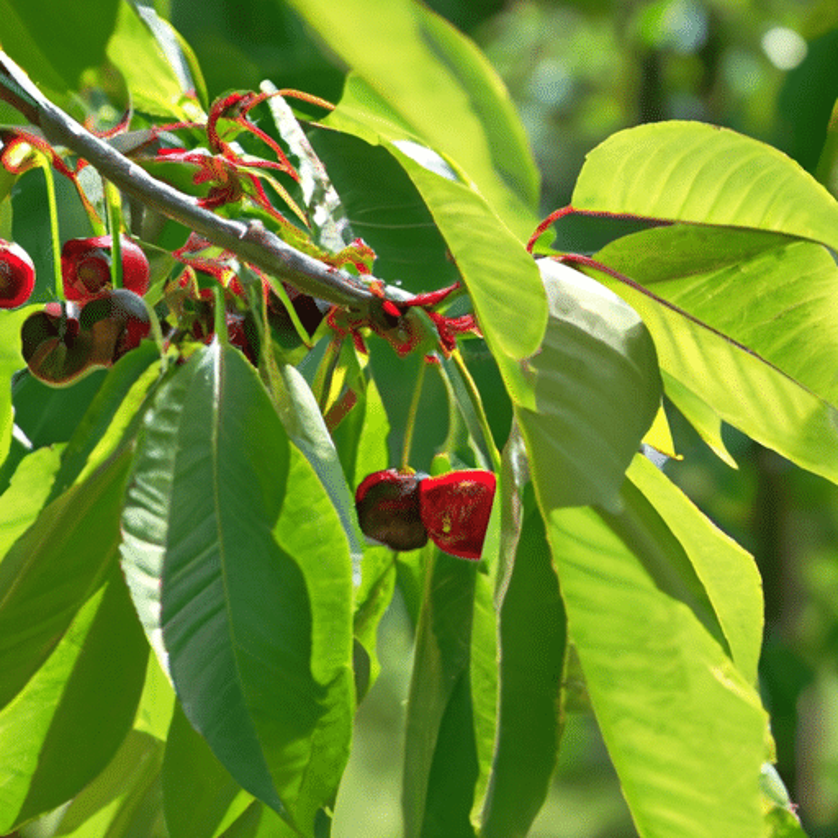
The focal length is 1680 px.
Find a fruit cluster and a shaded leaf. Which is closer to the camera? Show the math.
Fruit cluster: at (84, 308), depth ~ 42.3 cm
Shaded leaf: at (387, 211), depth ~ 50.3 cm
Compare the depths: 42.3 < 50.3
Answer: fruit cluster
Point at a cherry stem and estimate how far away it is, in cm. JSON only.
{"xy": [53, 228], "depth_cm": 40.1}
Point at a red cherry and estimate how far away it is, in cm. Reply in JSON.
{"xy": [457, 511], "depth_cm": 42.0}
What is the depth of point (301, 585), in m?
0.363
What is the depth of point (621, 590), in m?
0.331
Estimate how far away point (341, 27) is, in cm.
24.4
